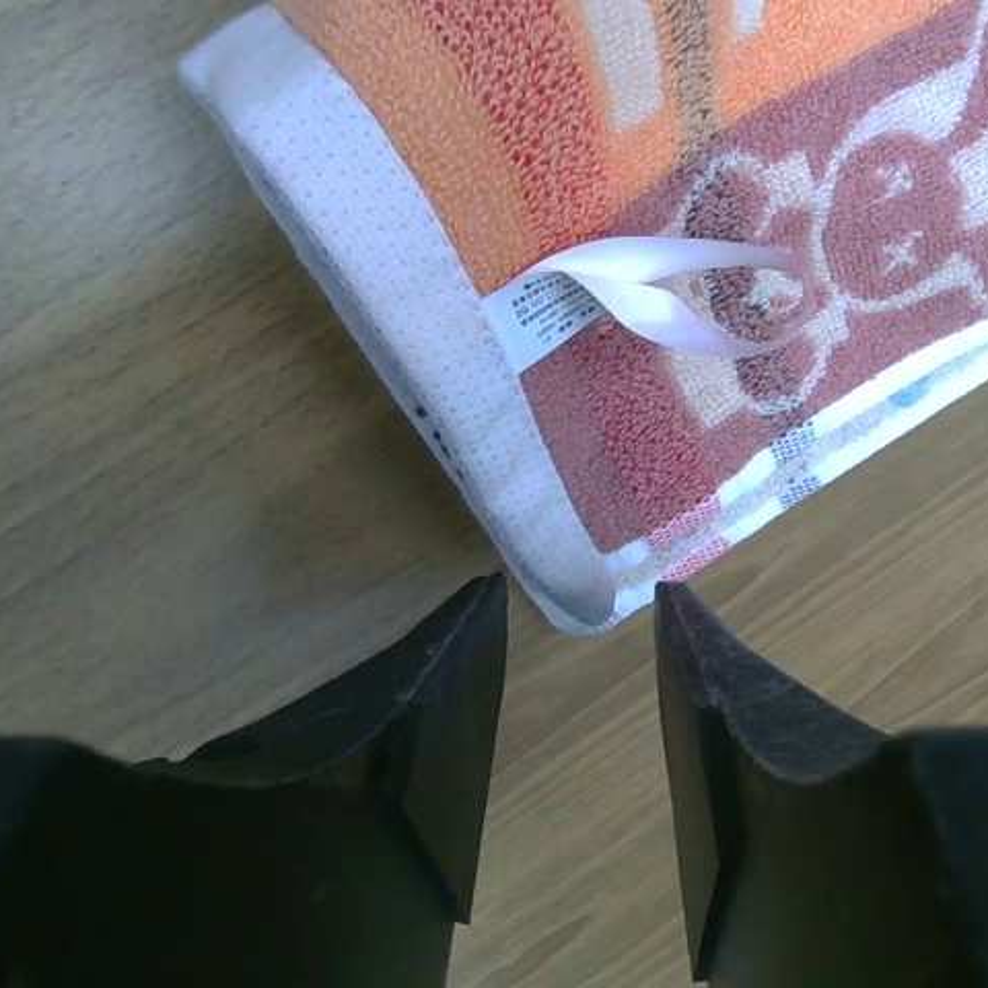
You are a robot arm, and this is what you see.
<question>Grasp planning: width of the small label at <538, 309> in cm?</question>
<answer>~1.5 centimetres</answer>
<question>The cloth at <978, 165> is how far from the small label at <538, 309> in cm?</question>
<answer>~9.5 centimetres</answer>
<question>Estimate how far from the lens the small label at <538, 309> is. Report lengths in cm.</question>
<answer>~12.0 centimetres</answer>
